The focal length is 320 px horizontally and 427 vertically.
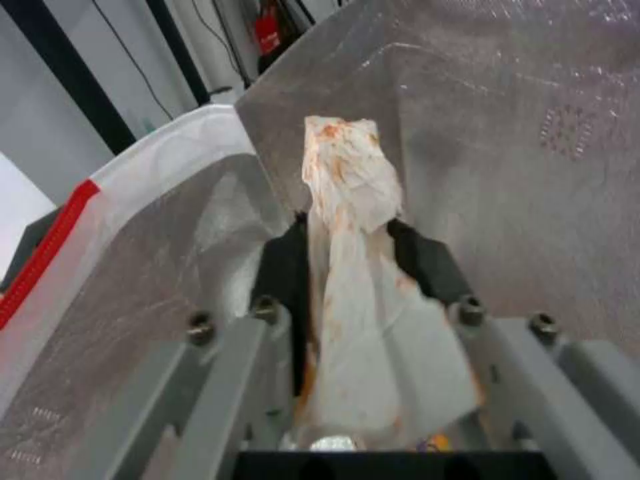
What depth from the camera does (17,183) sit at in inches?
23.27

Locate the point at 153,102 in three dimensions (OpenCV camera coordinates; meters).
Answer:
(-0.523, -0.327, 1.005)

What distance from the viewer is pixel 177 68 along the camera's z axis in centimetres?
118.0

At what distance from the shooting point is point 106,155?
787 mm

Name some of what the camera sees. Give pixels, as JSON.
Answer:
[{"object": "crumpled white napkin", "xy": [353, 267]}]

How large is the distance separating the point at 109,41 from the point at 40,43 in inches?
12.88

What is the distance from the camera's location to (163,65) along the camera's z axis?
109.0 centimetres

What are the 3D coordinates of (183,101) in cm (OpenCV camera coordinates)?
(-50.5, -38.6, 118.0)

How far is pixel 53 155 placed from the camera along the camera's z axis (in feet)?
2.15

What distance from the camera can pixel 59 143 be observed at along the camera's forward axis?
2.200 feet

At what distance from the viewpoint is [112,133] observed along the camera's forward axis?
695 millimetres

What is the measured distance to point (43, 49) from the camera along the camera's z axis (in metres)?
0.58
